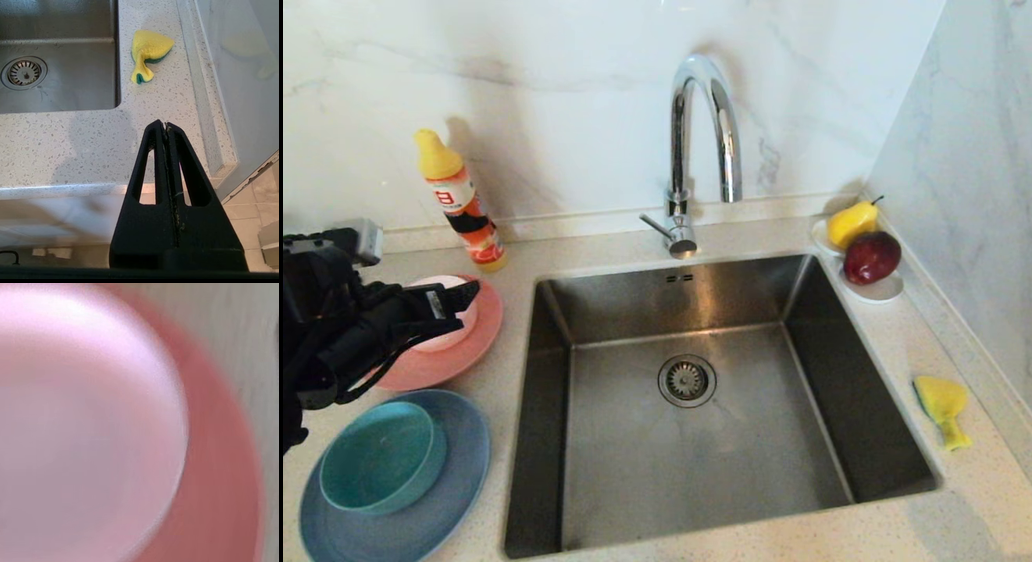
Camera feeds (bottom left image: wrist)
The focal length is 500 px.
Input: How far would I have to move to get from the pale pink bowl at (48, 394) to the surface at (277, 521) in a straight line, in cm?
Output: 11.9 centimetres.
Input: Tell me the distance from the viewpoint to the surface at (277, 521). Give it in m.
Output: 0.234 metres.
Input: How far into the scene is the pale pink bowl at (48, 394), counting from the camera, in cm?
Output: 21.8 centimetres.
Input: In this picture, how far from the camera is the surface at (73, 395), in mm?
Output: 219 millimetres.
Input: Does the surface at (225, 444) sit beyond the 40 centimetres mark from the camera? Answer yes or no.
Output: No.
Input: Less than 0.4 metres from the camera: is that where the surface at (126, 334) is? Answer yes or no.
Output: Yes.
